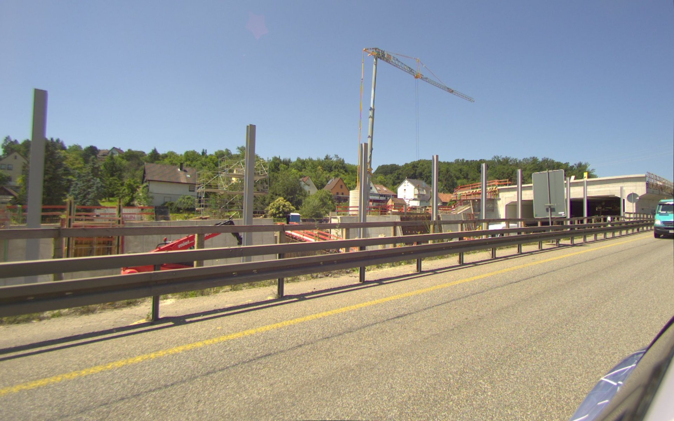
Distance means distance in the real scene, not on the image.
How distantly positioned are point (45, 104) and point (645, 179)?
2367 inches

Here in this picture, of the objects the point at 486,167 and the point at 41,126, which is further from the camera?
the point at 486,167

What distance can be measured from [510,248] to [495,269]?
569cm

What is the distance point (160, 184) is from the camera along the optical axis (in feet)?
253

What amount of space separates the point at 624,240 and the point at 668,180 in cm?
5180

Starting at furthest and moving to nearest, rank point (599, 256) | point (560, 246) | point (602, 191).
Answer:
1. point (602, 191)
2. point (560, 246)
3. point (599, 256)

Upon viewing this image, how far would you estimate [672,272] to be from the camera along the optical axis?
8354 millimetres

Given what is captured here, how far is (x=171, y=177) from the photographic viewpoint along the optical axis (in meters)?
79.3

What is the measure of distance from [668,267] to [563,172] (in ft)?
22.8

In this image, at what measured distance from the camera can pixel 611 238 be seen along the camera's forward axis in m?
19.5

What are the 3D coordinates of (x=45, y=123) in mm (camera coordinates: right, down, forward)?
(-6333, -1758, 7678)

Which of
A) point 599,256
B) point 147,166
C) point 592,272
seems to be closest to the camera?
point 592,272

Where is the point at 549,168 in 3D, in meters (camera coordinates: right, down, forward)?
(9.65, -1.64, 15.52)

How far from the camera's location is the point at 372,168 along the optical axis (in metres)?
59.6

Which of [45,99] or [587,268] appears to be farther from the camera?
[587,268]

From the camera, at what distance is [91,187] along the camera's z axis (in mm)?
47448

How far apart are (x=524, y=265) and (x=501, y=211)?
55206 millimetres

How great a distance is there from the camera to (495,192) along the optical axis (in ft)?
196

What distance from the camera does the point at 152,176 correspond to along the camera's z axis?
76.8m

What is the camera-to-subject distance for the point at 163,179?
253 feet

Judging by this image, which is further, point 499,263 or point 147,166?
point 147,166

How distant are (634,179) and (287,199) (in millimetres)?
60295

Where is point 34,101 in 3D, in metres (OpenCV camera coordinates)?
(-6.42, -2.18, 7.52)
